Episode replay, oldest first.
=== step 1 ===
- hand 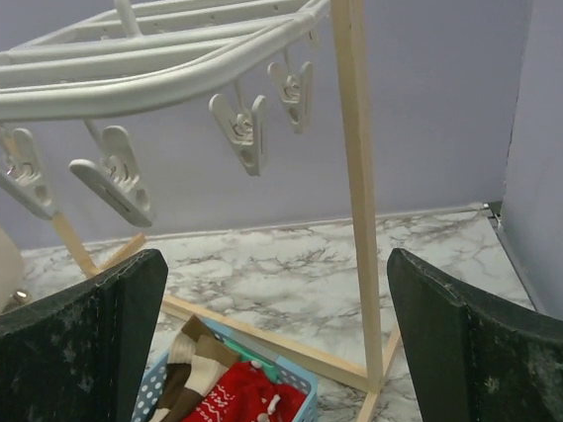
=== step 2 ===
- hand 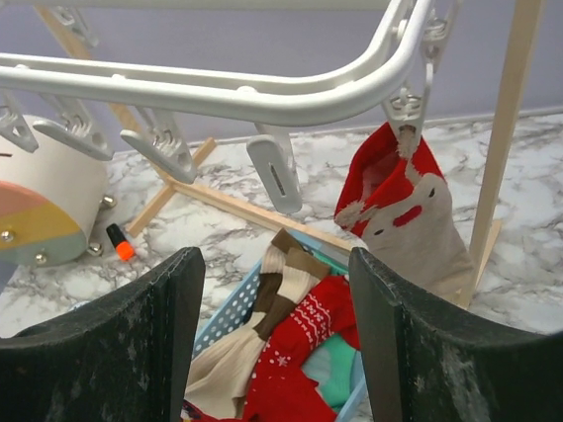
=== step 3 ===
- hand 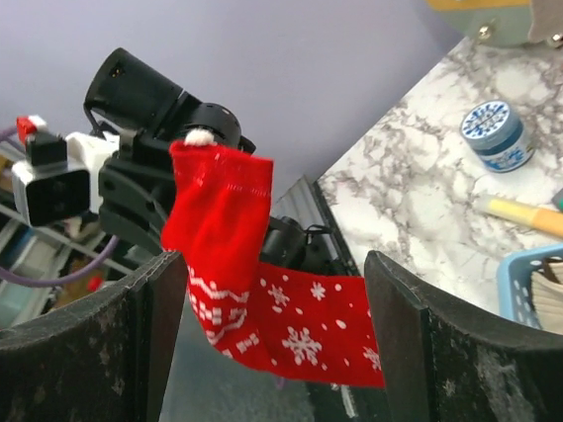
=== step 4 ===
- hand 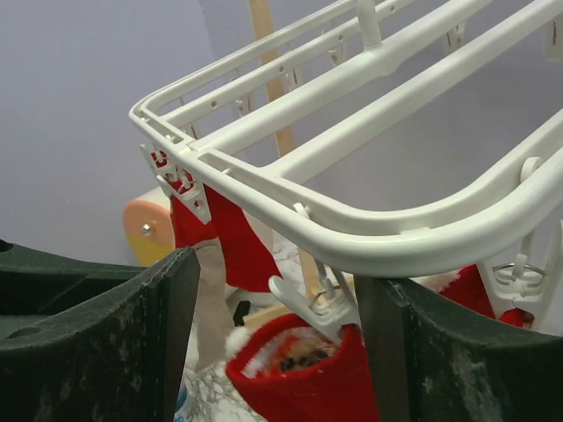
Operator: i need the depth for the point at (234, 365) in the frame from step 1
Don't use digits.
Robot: fifty-one centimetres
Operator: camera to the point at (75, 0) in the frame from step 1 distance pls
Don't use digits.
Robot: fifty-nine centimetres
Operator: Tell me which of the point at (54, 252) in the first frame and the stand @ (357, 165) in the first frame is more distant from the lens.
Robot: the point at (54, 252) in the first frame
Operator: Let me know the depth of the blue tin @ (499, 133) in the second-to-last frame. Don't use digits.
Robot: forty-five centimetres
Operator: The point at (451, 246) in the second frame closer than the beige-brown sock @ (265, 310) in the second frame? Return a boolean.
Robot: true
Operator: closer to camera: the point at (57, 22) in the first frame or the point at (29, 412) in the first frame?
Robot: the point at (29, 412) in the first frame
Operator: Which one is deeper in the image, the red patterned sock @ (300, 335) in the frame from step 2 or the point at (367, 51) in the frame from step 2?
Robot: the red patterned sock @ (300, 335) in the frame from step 2
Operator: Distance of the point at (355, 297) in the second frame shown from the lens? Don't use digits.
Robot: thirteen centimetres
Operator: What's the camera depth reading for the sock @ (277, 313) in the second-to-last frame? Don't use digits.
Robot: twenty-two centimetres
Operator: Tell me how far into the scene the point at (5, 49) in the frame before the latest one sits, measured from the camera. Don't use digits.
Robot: sixty-six centimetres
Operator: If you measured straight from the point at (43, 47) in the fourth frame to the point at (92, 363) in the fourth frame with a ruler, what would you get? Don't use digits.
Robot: seventy-five centimetres
